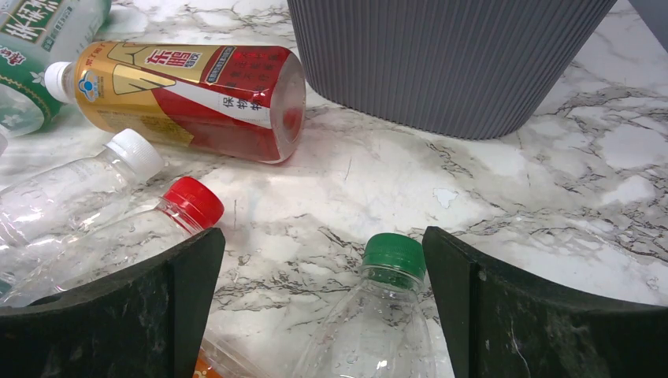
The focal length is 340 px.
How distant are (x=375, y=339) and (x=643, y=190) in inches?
8.19

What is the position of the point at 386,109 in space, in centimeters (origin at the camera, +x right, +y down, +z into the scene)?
(3.8, -6.2, 25.8)

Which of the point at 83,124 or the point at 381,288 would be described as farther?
the point at 83,124

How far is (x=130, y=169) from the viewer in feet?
0.695

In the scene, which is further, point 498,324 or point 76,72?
point 76,72

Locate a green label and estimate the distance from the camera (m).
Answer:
(47, 31), 0.262 m

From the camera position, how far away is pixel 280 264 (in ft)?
0.683

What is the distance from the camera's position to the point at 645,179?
9.17 inches

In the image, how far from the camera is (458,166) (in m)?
0.243

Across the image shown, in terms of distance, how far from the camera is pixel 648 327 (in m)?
0.045

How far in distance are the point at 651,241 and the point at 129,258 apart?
325 mm

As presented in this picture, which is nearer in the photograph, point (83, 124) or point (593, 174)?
point (593, 174)

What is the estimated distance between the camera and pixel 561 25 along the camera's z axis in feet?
0.564

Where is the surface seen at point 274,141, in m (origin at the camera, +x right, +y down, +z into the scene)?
(-0.038, -0.031, 0.211)

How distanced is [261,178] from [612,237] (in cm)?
23.1

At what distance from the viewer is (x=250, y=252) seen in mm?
212

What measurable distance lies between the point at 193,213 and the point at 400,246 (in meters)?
0.111

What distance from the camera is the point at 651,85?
280 millimetres
